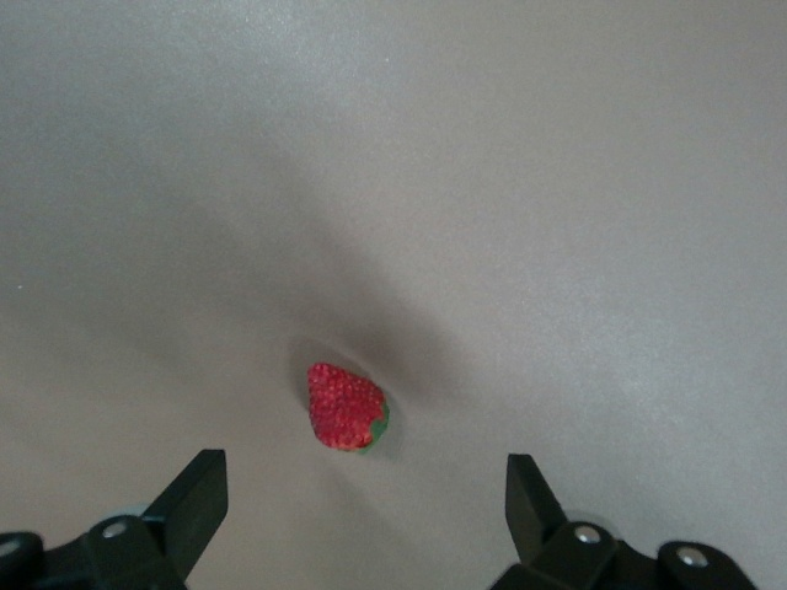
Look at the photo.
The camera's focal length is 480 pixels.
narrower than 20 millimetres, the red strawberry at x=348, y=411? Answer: nope
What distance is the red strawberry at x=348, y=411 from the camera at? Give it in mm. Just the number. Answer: 188
